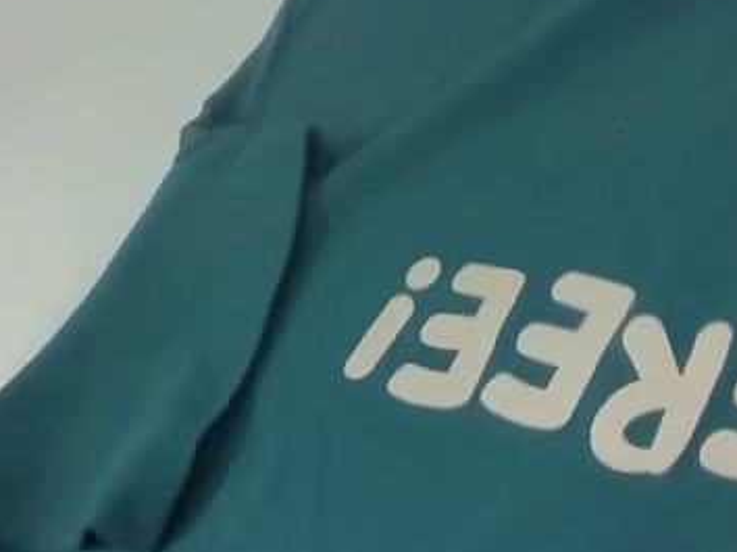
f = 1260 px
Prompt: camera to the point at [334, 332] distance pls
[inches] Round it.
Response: That's 18 in.

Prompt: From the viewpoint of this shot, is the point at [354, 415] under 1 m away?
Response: Yes

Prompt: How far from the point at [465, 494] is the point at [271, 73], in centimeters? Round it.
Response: They're about 27 cm apart.

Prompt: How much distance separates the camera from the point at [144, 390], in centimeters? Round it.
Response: Roughly 50 cm.

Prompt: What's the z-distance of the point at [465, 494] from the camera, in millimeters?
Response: The camera is 382 mm from the point at [465, 494].

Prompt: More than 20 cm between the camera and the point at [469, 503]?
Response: Yes

